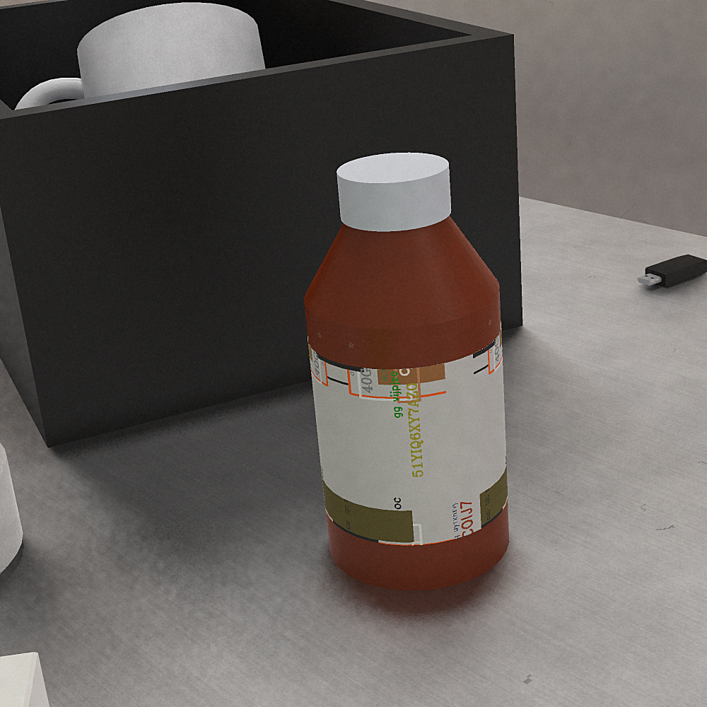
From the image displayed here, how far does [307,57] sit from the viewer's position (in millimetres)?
657

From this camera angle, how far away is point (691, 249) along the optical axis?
60.5 centimetres

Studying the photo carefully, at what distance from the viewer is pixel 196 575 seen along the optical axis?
0.380 metres

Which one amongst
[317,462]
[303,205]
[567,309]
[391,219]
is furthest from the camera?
[567,309]

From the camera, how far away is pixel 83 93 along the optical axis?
59.5 centimetres

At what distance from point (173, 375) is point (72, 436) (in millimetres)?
43

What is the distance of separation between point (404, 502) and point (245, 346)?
5.93 inches

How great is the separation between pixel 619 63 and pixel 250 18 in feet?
0.979

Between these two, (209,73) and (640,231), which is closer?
(209,73)

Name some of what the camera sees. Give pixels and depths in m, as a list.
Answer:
- bottle [408, 382]: 0.337 m

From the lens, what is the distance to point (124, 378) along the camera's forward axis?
46.9 cm

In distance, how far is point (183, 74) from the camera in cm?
56.0

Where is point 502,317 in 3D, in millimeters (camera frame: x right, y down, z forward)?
(61, -15, 530)

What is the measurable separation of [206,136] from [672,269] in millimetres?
226

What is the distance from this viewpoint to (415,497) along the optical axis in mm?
351

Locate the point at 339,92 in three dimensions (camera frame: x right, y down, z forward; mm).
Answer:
(-5, -95, 467)

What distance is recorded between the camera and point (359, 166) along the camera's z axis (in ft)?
1.135

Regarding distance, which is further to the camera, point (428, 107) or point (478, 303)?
point (428, 107)
